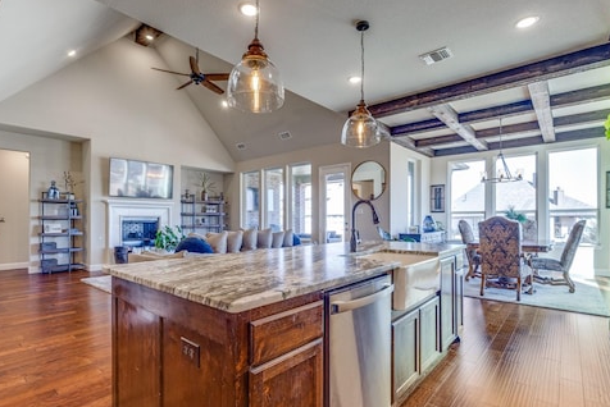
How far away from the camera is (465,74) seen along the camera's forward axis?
4.35m

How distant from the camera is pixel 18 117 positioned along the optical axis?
6.03 metres

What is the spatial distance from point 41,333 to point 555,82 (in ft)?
22.6

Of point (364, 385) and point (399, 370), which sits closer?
point (364, 385)

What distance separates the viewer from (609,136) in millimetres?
3768

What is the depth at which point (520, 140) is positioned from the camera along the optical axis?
7.26 meters

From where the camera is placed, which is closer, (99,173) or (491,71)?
(491,71)

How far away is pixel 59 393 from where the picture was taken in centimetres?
204

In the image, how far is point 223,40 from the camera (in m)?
3.45

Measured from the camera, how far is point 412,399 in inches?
83.0

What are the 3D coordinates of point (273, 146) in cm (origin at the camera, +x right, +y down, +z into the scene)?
(-84, -146, 858)

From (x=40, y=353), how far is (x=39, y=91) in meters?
5.86

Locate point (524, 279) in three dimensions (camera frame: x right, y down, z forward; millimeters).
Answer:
(3485, 1231, 5292)

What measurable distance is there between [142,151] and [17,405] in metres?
6.83

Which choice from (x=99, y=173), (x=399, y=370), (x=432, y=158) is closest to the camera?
(x=399, y=370)

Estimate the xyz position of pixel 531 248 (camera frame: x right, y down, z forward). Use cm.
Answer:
(328, 68, 487)

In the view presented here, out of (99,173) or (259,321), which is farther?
(99,173)

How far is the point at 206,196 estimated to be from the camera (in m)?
9.74

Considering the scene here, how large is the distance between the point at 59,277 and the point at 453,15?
7.65m

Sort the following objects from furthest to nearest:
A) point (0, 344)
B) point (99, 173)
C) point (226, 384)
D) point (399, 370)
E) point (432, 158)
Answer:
point (432, 158), point (99, 173), point (0, 344), point (399, 370), point (226, 384)

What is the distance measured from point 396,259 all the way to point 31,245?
25.2 feet

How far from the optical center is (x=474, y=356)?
109 inches

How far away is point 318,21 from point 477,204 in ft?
21.0
